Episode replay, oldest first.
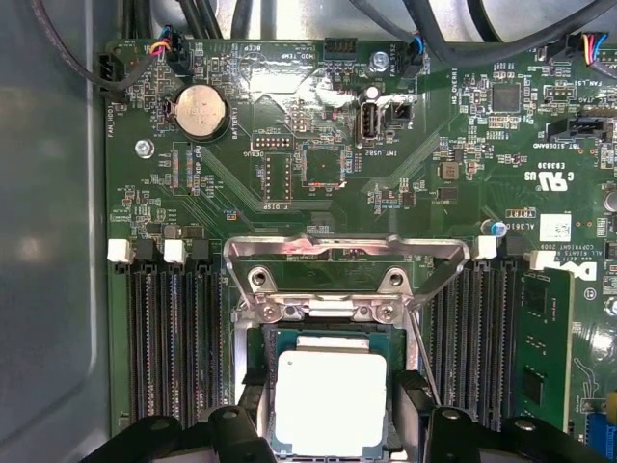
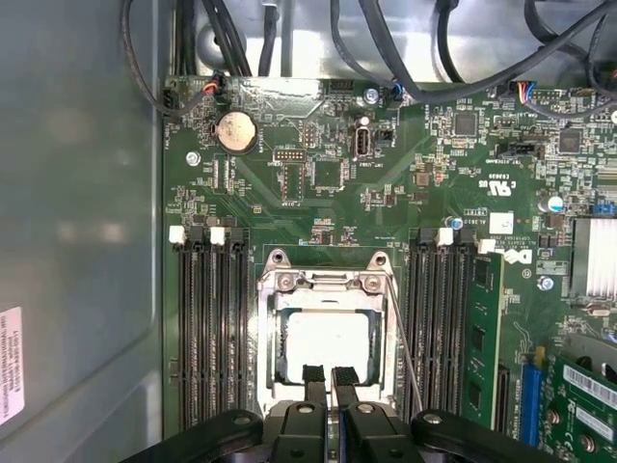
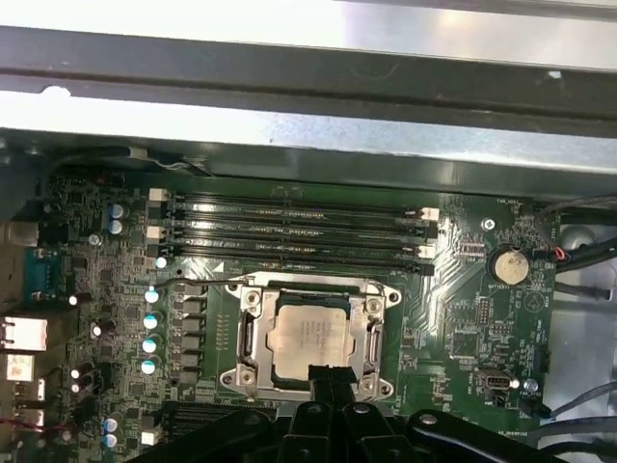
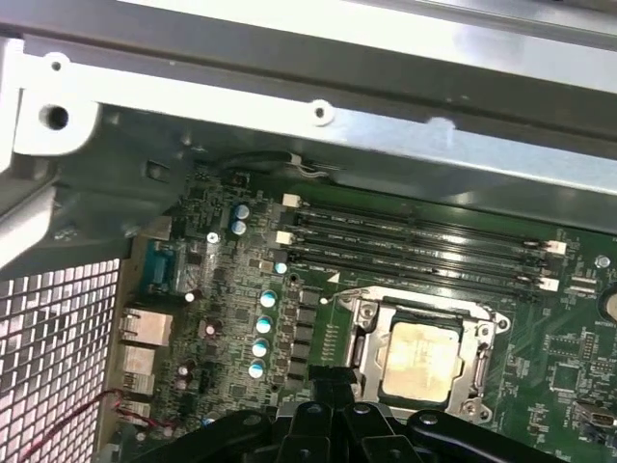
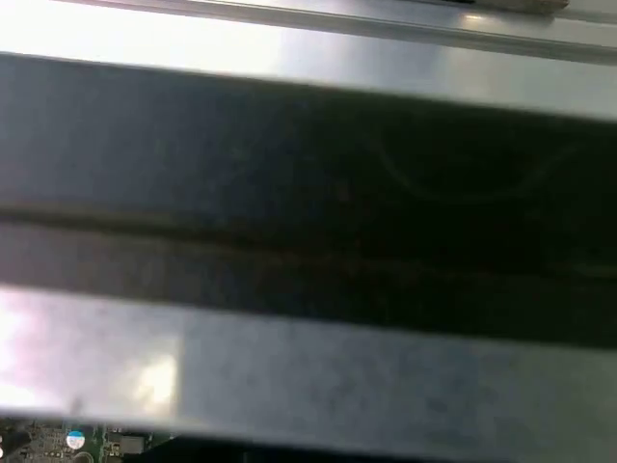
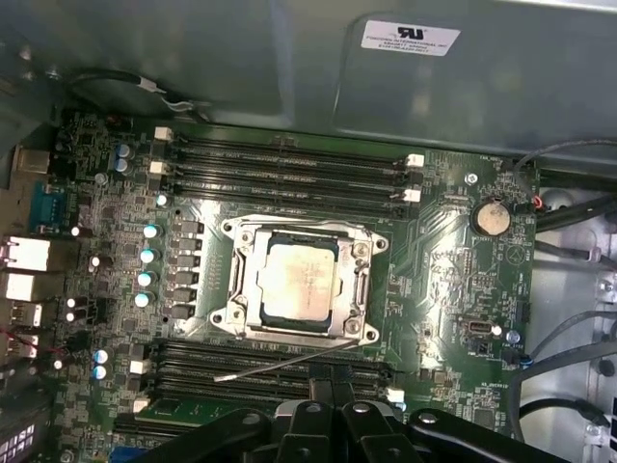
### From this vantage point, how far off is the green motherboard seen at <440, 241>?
~239 millimeters

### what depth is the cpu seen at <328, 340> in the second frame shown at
~205 millimeters

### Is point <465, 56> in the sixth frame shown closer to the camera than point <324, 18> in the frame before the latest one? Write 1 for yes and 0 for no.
1

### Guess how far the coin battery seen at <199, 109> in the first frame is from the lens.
~150 millimeters

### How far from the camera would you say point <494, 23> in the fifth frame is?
~196 millimeters

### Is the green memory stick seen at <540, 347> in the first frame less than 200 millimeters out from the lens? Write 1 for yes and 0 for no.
1

